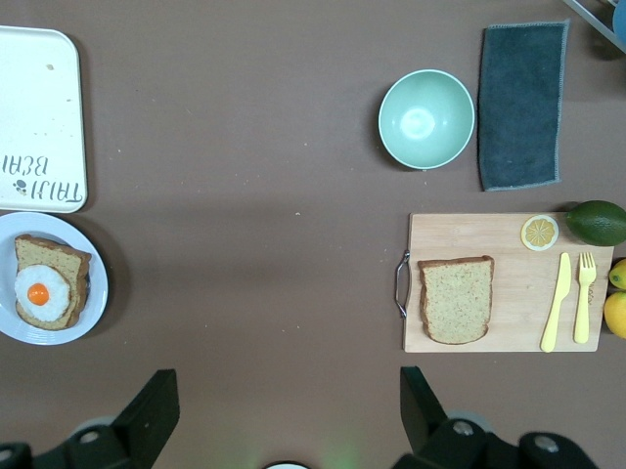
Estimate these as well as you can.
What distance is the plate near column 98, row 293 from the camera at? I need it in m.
0.599 m

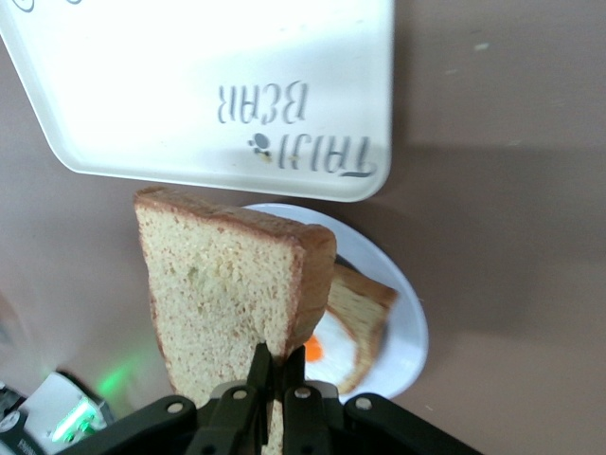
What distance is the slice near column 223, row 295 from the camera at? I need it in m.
0.159 m

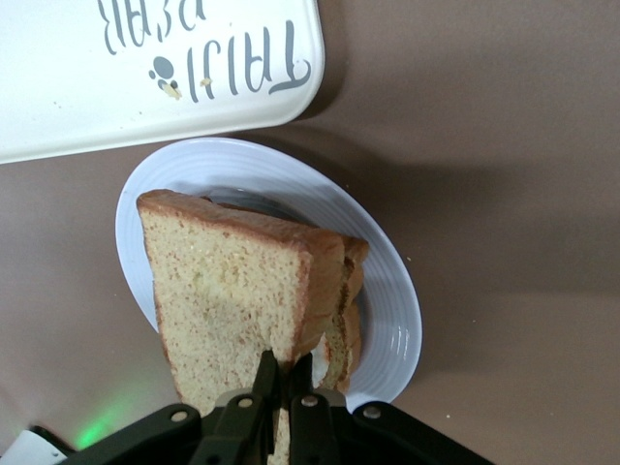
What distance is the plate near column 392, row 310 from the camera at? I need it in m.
0.208 m

